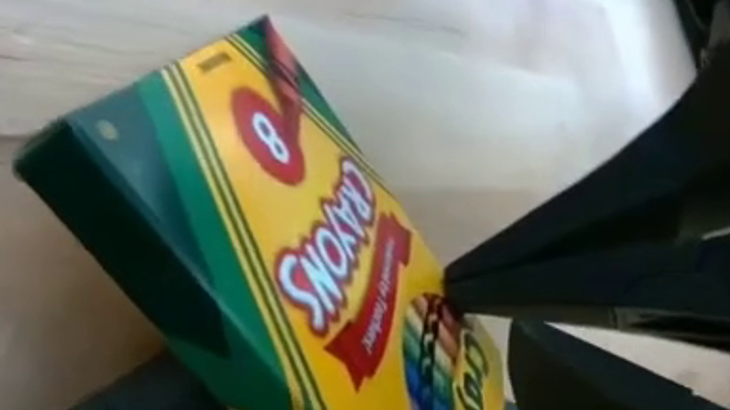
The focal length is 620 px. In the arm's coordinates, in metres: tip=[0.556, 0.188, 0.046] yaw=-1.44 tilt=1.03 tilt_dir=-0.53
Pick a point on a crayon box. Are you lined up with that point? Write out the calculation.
Crayon box: at (299, 297)
Spot straight below the gripper: (377, 340)
Error right in the picture ≈ -0.029 m
Error up in the picture ≈ 0.000 m
Picture right, in the arm's axes = (cos(yaw), sin(yaw)) = (cos(-1.44), sin(-1.44)) = (0.130, -0.991)
Picture up, in the arm's axes = (-sin(yaw), cos(yaw)) = (0.991, 0.130)
Move = error right × picture right + error up × picture up = -0.029 × (0.130, -0.991) + 0.000 × (0.991, 0.130) = (-0.004, 0.029) m
Goal = tip + move = (0.556, 0.188) + (-0.004, 0.029) = (0.552, 0.217) m
Distance to move = √((-0.004)² + 0.029²) = 0.029 m
Lined up (within 0.02 m)? 0.029 ≥ 0.02, so no
